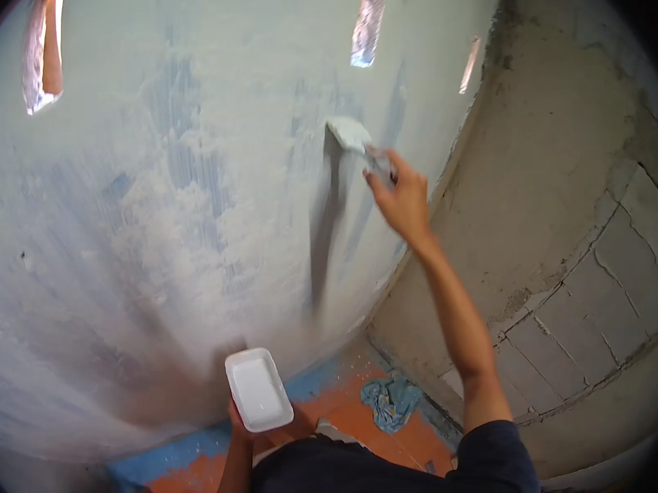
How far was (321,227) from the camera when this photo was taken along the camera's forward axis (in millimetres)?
548

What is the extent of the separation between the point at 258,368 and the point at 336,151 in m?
0.517

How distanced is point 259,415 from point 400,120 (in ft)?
2.388

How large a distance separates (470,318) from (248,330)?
552 mm

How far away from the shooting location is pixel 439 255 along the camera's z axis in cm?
33.8

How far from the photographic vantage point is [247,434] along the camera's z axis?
424 mm

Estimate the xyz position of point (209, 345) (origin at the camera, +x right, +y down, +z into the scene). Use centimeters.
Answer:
(-30.9, 25.7, 56.8)

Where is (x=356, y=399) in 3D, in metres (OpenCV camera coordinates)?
(0.198, 1.006, 1.442)

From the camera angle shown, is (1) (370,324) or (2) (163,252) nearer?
(2) (163,252)

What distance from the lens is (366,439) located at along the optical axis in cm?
120.2

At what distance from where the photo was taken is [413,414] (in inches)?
54.24

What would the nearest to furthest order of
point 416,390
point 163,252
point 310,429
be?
point 163,252
point 310,429
point 416,390

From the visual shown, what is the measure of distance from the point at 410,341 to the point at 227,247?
146.1 cm

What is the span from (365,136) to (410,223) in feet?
0.531

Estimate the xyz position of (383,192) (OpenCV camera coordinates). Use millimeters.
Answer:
(76, -74, 338)

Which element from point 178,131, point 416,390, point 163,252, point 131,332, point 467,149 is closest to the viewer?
point 178,131

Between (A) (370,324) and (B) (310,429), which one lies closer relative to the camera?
(B) (310,429)

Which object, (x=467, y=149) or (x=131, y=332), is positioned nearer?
(x=131, y=332)

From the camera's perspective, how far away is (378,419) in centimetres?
133.0

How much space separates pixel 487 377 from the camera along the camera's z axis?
28.9 cm

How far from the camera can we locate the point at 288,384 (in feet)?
4.641

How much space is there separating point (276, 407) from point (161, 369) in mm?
318

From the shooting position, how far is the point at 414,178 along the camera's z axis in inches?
13.02
